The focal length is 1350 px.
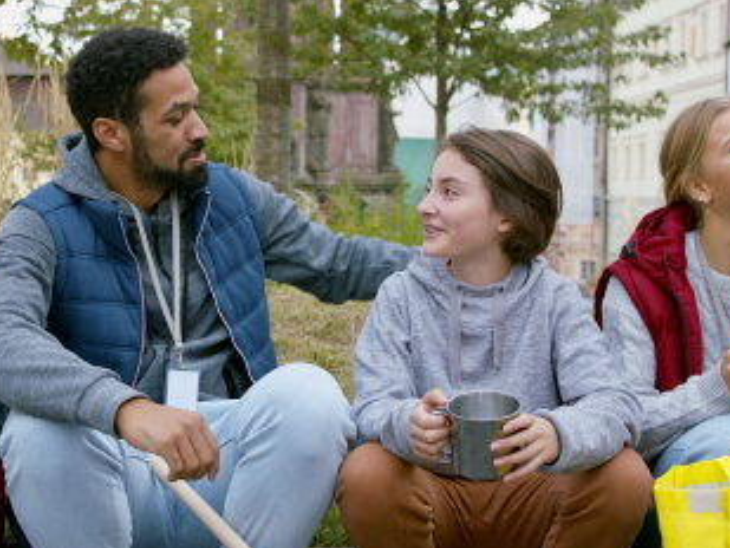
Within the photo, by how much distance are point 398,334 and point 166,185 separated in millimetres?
664

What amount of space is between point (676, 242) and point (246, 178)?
102cm

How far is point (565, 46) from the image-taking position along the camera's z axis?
57.3 ft

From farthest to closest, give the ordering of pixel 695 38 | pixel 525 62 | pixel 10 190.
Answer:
pixel 695 38
pixel 525 62
pixel 10 190

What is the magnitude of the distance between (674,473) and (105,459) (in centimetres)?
106

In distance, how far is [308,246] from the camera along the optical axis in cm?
335

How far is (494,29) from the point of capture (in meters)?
16.8

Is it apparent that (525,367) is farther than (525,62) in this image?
No

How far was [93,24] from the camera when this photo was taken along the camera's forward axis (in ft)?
48.2

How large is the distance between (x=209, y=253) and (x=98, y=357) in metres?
0.36

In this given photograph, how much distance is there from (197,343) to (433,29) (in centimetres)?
1411

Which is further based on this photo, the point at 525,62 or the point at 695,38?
the point at 695,38

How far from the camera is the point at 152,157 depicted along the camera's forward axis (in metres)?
3.03

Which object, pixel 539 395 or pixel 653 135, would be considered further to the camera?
pixel 653 135

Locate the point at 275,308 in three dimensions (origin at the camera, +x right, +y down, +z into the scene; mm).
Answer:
(-482, 184, 7237)

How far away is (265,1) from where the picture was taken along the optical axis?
7.50 metres

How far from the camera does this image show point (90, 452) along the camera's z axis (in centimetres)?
257

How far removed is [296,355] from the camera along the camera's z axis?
609 cm

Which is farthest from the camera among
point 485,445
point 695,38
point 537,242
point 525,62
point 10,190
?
point 695,38

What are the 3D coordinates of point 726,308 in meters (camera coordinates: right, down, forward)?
(0.81, 0.08, 3.11)

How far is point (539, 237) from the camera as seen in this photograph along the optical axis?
288 cm

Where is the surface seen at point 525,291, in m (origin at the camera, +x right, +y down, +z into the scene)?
(0.33, 0.04, 2.83)

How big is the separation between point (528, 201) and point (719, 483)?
0.73 metres
